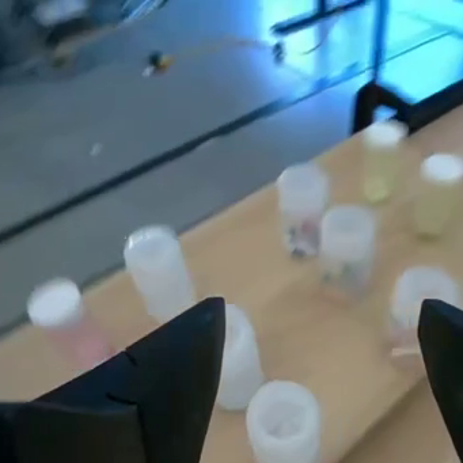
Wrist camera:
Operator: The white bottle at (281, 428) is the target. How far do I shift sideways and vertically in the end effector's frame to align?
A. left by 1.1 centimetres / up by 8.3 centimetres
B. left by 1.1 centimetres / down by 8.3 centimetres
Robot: B
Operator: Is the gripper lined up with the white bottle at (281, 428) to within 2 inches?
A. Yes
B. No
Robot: B
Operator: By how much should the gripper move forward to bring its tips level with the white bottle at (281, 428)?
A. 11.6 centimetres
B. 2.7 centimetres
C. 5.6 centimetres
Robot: C
